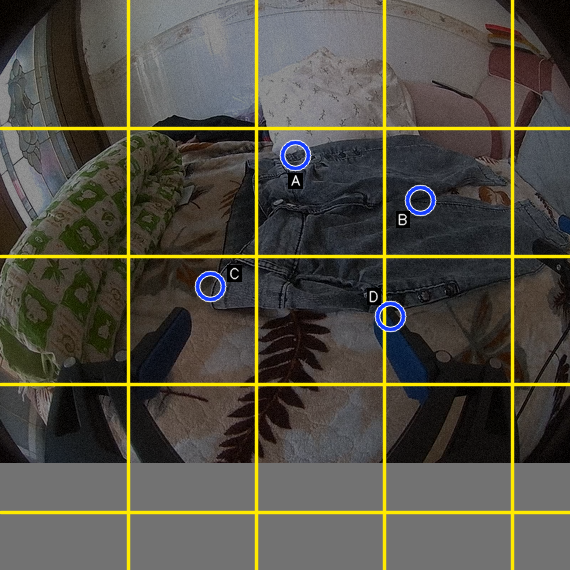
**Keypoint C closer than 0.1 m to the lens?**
No

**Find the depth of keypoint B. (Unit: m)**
0.31 m

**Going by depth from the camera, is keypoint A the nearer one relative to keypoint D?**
No

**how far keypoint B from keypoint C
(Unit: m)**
0.33 m

